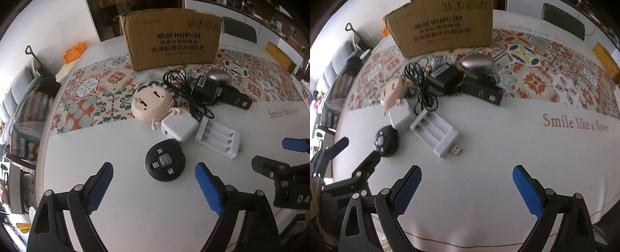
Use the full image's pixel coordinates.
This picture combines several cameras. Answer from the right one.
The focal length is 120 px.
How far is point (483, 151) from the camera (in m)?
0.173
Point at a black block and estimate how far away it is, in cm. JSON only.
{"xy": [482, 91], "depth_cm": 17.5}
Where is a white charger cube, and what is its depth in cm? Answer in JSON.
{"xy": [399, 116], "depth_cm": 17.1}
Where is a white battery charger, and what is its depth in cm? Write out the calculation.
Location: (436, 133)
Edges: (427, 145), (448, 123)
Apparent span = √((448 - 427)² + (145 - 123)²) = 30 px
Physical span ≈ 4.7 cm
Depth = focal length · physical span / apparent span = 120 · 4.7 / 30 = 18.8 cm
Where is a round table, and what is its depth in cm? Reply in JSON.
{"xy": [503, 145], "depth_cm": 17.2}
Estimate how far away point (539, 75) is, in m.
0.202
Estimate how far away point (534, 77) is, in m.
0.202
